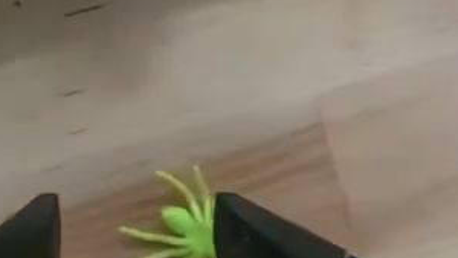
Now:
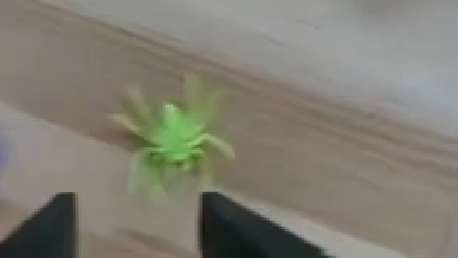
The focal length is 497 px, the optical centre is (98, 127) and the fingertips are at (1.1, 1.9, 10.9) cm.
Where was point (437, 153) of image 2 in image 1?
[280, 158]
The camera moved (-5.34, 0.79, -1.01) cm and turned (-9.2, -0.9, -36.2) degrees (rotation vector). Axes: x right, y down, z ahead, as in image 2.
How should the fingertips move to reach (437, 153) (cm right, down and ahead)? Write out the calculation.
Same point in image 1: (280, 158)
Lens distortion: small
Corrected for the turn = (280, 158) rotated by (9.2, 0.9, 36.2) degrees = (257, 186)
Parallax in x = 257 − 437 = -180 px
Pixels from centre = 257 − 98 = 159 px
Depth = (focal length × move right − pixels from centre × move ahead) / parallax = (497 × (-5.34) − 159 × (-1.01)) / (-180) = (-2653.98 − (-160.59)) / (-180) = -2493.39 / (-180) = 13.9 cm
Right of the camera = (x − centre x) × depth / focal length = (437 − 98) × 13.9 / 497 = 9.5 cm
Down from the camera = (y − centre y) × depth / focal length = (153 − 127) × 13.9 / 497 = 0.7 cm
Offset = (right, down, depth) − fingertips = (9.5, 0.7, 13.9) − (1.1, 1.9, 10.9) = (8.4, -1.2, 3.0) cm
Would closing now pinch that exact spot? no
